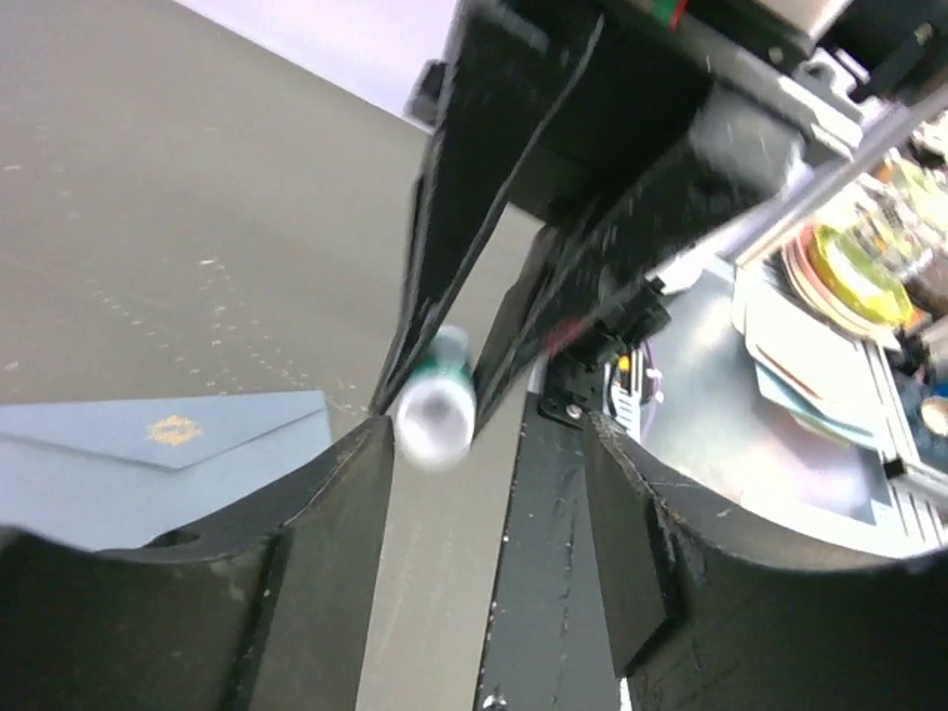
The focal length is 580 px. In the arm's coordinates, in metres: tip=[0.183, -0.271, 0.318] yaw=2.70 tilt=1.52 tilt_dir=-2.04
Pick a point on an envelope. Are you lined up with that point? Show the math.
Envelope: at (97, 474)
Where the gripper would land if it went straight down: (309, 644)
Error right in the picture ≈ -0.155 m
Error up in the picture ≈ 0.087 m
Picture right, in the arm's axes = (cos(yaw), sin(yaw)) = (cos(2.70), sin(2.70)) = (-0.904, 0.427)
Picture up, in the arm's axes = (-sin(yaw), cos(yaw)) = (-0.427, -0.904)
Move = error right × picture right + error up × picture up = -0.155 × (-0.904, 0.427) + 0.087 × (-0.427, -0.904) = (0.103, -0.145) m
New position = tip + move = (0.183, -0.271) + (0.103, -0.145) = (0.286, -0.416) m
Distance to move = √(0.103² + (-0.145)²) = 0.178 m
Lined up (within 0.02 m)? 0.178 ≥ 0.02, so no
